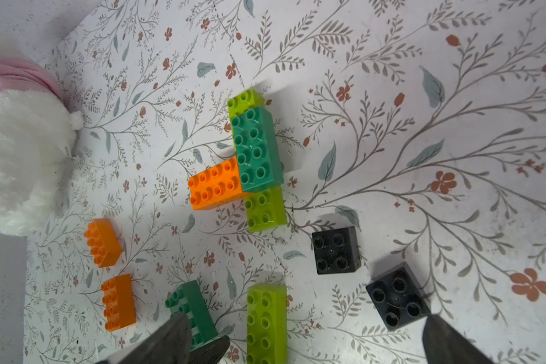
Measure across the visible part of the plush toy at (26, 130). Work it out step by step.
Actual size ≈ 28.4 cm
Edges: (26, 58), (26, 234)
Size in the image = 234 − 58 = 176 px
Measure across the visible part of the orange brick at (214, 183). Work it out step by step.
Actual size ≈ 3.4 cm
Edges: (208, 169), (223, 204)
Size in the image = √((223 − 208)² + (204 − 169)²) = 38 px
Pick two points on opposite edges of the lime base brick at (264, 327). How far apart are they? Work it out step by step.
Actual size ≈ 3.6 cm
Edges: (247, 327), (286, 328)
Size in the image = √((286 − 247)² + (328 − 327)²) = 39 px
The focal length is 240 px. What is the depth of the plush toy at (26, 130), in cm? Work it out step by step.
Depth = focal length × actual size ÷ size in the image = 240 × 28.4 ÷ 176 = 38.7 cm
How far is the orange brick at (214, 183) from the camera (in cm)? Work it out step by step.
Depth = focal length × actual size ÷ size in the image = 240 × 3.4 ÷ 38 = 21.5 cm
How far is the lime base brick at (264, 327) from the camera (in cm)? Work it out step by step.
Depth = focal length × actual size ÷ size in the image = 240 × 3.6 ÷ 39 = 22.2 cm
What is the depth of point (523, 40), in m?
0.158
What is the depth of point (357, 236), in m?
0.200
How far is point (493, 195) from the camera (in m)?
0.162
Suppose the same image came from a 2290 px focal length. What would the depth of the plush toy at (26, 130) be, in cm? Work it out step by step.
Depth = focal length × actual size ÷ size in the image = 2290 × 28.4 ÷ 176 = 369.5 cm
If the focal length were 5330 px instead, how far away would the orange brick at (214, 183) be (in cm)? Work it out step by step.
Depth = focal length × actual size ÷ size in the image = 5330 × 3.4 ÷ 38 = 476.9 cm
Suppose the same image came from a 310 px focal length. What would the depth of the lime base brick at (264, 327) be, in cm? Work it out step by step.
Depth = focal length × actual size ÷ size in the image = 310 × 3.6 ÷ 39 = 28.6 cm
